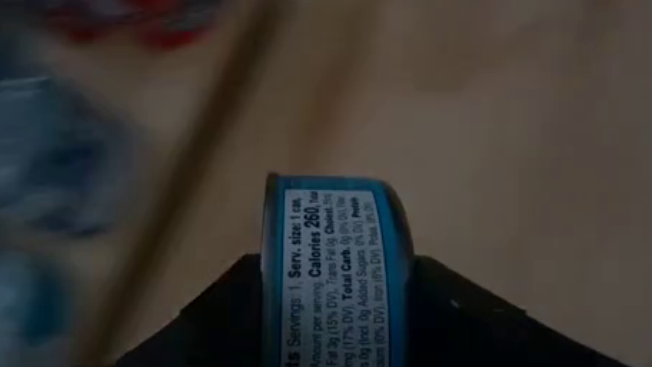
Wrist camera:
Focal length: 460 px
The distance from the camera to the blue side label at x=335, y=269 is 9 centimeters.
The point at x=116, y=67 and the blue side label at x=335, y=269 are 28 centimeters apart.
Looking at the point at x=93, y=226 and the point at x=651, y=283, the one further back is the point at x=93, y=226.
The point at x=423, y=29 is at a depth of 29 centimeters.
The point at x=505, y=159 sits 24 centimeters from the camera.
The camera is separated from the point at x=116, y=67 by 31 centimeters.
The point at x=137, y=134 has a depth from the camera of 28 centimeters.
